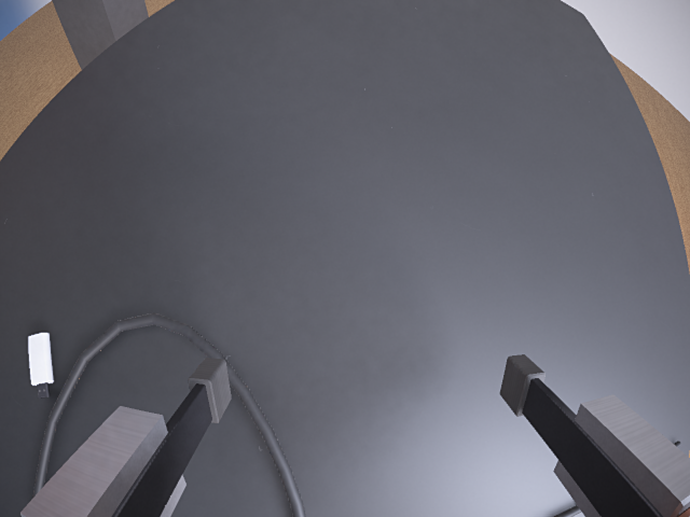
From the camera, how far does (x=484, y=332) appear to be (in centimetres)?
14.6

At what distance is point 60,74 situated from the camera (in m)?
1.348

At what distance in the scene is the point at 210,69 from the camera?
0.200 metres

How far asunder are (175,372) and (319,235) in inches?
3.58

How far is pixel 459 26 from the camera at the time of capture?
27.7 centimetres

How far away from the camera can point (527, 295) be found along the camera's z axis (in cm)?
15.7

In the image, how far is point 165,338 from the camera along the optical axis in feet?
0.417

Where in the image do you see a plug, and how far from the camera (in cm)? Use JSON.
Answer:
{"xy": [40, 363], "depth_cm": 10.5}

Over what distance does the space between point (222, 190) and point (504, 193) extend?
16.2 centimetres

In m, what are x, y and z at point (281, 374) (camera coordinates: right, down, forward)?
(-0.026, 0.048, 0.129)

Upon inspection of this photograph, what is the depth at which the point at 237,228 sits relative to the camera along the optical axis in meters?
0.152

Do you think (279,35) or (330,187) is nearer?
(330,187)

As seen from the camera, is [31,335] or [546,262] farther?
[546,262]

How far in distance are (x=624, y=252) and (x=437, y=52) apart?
0.736 ft

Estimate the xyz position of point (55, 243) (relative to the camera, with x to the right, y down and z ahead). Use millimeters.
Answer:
(-162, -8, 135)

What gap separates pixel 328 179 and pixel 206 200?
2.53 inches

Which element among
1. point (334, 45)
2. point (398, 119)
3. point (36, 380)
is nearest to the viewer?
point (36, 380)

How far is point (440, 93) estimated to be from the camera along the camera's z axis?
8.47 inches
